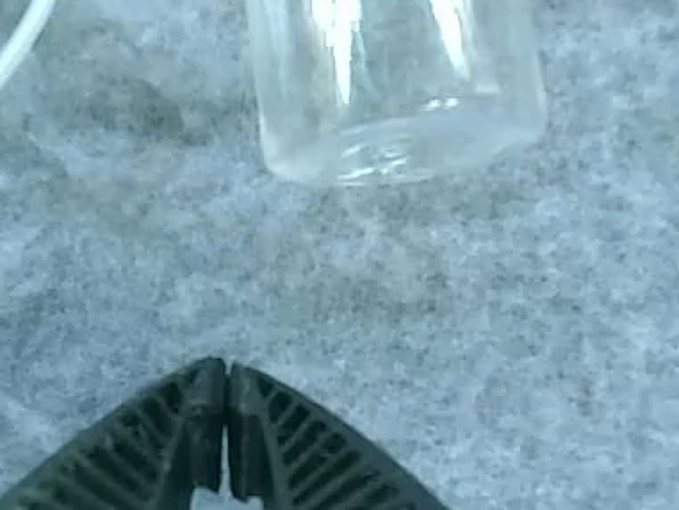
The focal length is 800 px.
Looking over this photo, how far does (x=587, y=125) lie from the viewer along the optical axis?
142 mm

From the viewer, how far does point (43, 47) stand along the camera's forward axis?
0.458 feet

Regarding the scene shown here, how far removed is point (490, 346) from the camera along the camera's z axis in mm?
137

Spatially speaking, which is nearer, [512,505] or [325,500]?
[325,500]

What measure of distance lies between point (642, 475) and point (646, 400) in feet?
0.039

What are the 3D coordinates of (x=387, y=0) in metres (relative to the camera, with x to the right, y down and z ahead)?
(0.009, -0.045, 0.144)

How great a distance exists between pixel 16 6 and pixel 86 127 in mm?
26

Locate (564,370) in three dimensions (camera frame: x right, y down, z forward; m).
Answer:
(0.037, 0.019, 0.137)

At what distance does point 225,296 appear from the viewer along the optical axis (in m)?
0.136

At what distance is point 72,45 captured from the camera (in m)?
0.140

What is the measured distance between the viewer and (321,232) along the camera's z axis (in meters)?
0.138

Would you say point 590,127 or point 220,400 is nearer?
point 220,400

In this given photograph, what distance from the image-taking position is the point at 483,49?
143 mm

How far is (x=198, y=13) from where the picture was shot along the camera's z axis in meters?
0.142

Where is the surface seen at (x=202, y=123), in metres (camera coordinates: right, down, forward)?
(-0.024, -0.023, 0.139)

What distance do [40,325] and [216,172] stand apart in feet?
0.131

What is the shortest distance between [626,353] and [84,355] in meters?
0.090

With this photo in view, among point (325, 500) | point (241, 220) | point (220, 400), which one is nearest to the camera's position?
point (325, 500)

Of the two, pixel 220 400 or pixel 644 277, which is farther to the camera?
pixel 644 277

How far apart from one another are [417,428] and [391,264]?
0.027m

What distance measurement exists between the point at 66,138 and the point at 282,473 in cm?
7.3

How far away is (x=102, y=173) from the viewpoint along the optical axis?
137 millimetres

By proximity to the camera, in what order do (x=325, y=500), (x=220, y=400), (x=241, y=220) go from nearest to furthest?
(x=325, y=500)
(x=220, y=400)
(x=241, y=220)
